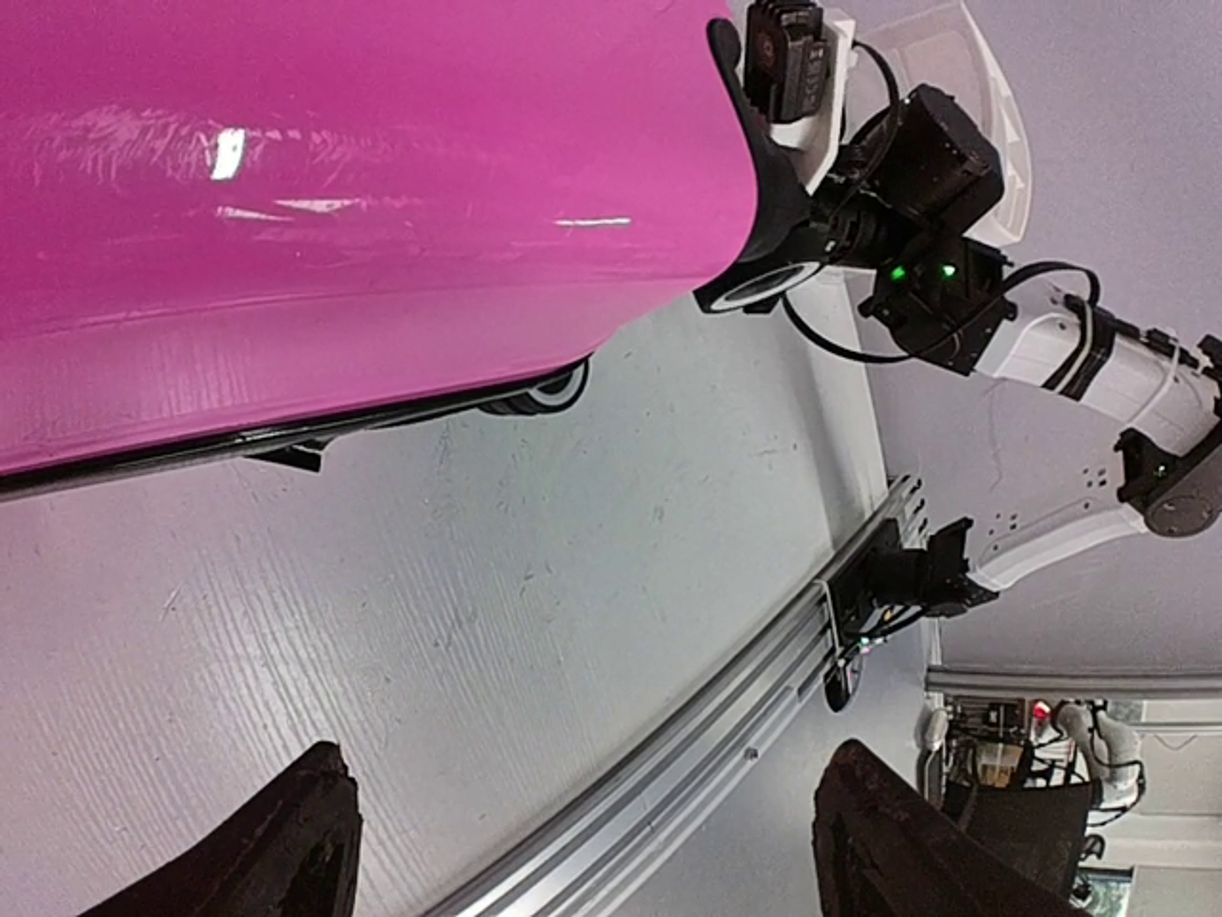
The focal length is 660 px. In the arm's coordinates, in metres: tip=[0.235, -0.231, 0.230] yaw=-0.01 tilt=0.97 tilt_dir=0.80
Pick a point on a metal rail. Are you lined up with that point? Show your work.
Metal rail: pixel (617, 831)
Spot straight below the gripper: (231, 637)
Error right in the image ≈ 0.240 m
Error up in the image ≈ -0.143 m
Image right, in the arm's axes = (cos(yaw), sin(yaw)) = (cos(-0.01), sin(-0.01)) = (1.000, -0.010)
Image up, in the arm's axes = (-sin(yaw), cos(yaw)) = (0.010, 1.000)
Move = error right × image right + error up × image up = 0.240 × (1.000, -0.010) + (-0.143) × (0.010, 1.000) = (0.239, -0.145) m
Goal = tip + move = (0.235, -0.231) + (0.239, -0.145) = (0.474, -0.376) m
Distance to move = √(0.239² + (-0.145)²) = 0.280 m
Lined up (within 0.02 m)? 0.280 ≥ 0.02, so no
